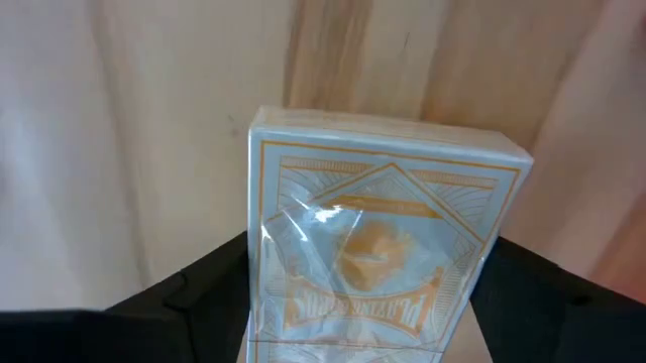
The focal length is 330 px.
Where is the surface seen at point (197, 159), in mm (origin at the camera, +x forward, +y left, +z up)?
(114, 45, 9)

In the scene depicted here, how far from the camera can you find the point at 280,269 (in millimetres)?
93

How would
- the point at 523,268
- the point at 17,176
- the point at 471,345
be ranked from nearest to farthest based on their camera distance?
1. the point at 523,268
2. the point at 17,176
3. the point at 471,345

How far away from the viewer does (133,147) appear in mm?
112

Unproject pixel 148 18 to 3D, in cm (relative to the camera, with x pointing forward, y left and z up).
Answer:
(9.3, 5.1, 4.8)

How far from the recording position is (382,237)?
89mm

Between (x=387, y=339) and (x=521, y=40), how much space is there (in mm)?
100

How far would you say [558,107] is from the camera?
0.102 metres

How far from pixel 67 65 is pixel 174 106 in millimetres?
33

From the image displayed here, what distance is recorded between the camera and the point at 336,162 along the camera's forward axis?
0.081m

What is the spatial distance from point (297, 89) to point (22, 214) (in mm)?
120

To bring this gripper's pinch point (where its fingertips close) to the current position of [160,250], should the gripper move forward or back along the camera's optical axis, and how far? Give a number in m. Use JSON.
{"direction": "forward", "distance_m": 0.025}

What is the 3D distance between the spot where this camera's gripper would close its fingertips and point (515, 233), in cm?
6.5

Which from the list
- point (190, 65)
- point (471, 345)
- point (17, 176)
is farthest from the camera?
point (471, 345)

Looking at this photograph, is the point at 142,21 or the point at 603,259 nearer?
the point at 142,21

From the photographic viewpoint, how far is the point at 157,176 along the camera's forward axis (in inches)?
4.63

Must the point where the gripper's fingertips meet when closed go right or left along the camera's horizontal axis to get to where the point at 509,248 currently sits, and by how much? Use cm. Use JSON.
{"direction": "right", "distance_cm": 3.8}

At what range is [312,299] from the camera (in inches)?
3.85

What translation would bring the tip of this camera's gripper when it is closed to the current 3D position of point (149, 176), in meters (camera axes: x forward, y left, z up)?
(0.008, 0.074, 0.022)

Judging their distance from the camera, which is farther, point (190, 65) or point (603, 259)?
point (603, 259)

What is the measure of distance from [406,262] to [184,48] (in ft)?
0.296

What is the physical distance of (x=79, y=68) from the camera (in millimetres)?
100

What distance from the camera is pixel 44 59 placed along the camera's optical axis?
99 millimetres

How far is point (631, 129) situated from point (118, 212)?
0.182 metres

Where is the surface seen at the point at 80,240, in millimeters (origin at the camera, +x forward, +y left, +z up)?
(133, 101, -23)

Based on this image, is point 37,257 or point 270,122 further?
point 37,257
